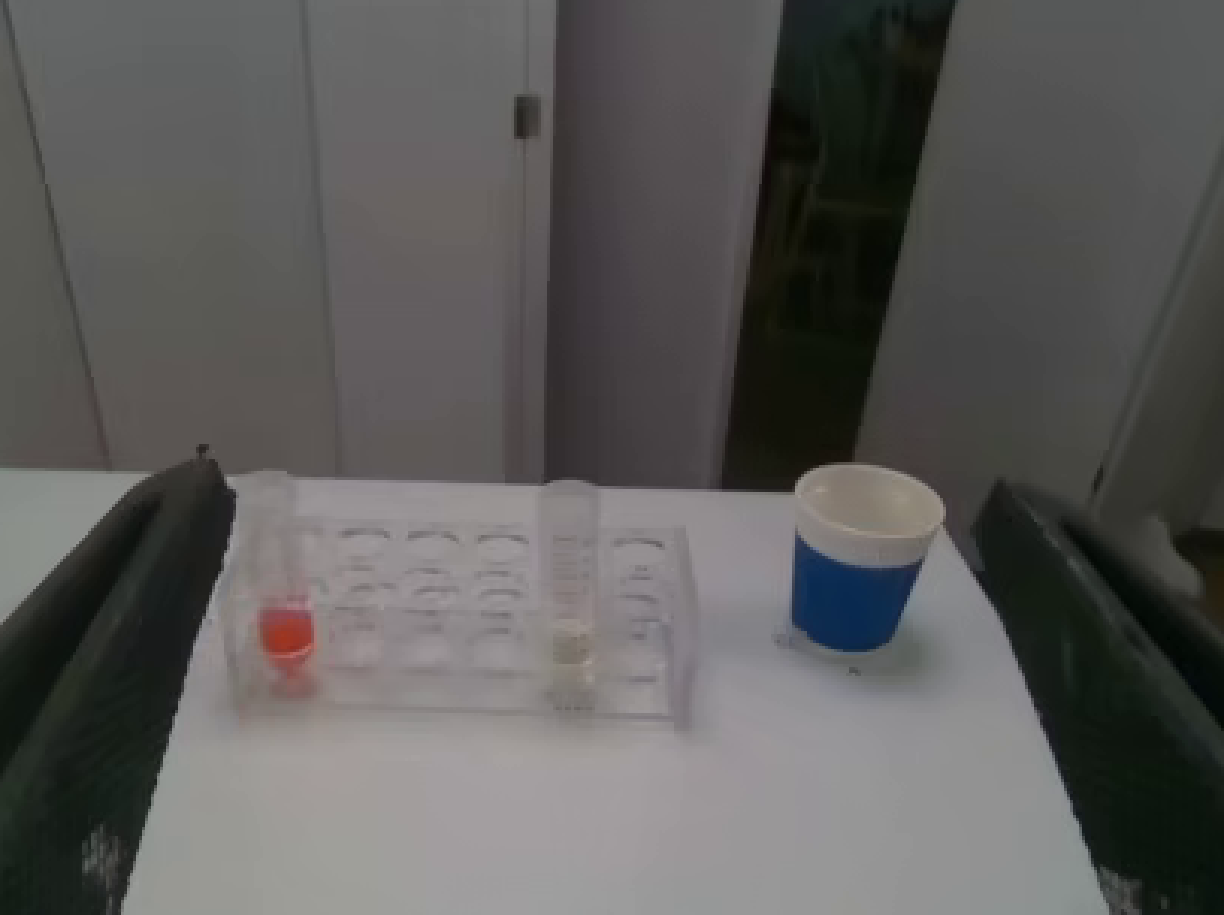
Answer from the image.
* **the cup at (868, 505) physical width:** 6.3 cm.
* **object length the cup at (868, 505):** 10.3 cm.
